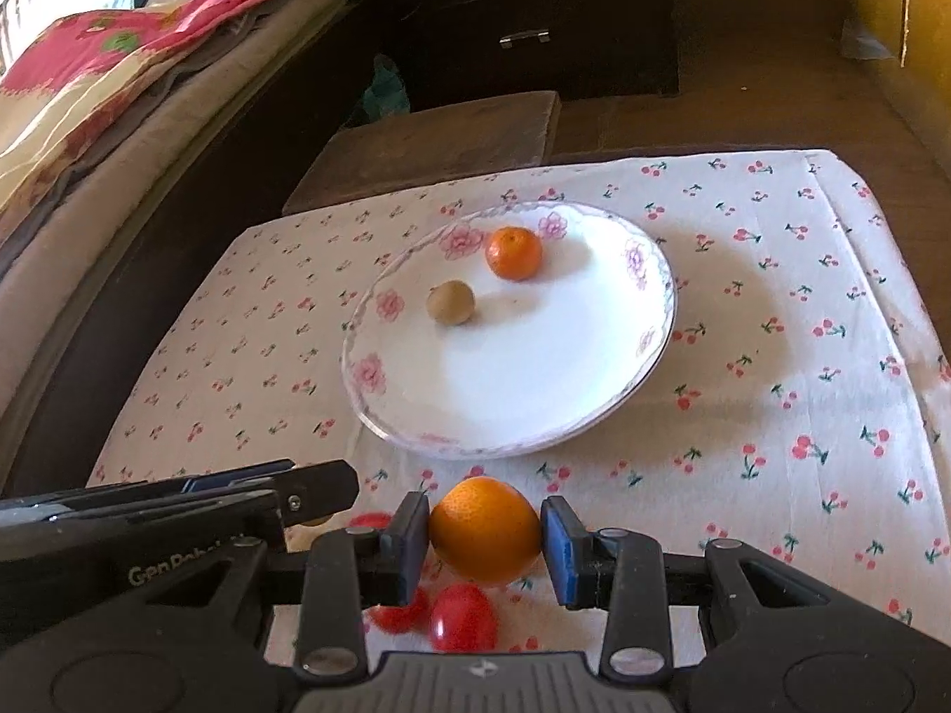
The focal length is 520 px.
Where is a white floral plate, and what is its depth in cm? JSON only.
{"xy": [553, 349], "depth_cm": 28.5}
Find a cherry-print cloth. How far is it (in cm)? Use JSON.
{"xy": [799, 418], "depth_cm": 21.9}
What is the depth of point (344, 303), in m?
0.378
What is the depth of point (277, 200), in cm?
63.3
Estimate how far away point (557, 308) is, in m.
0.301
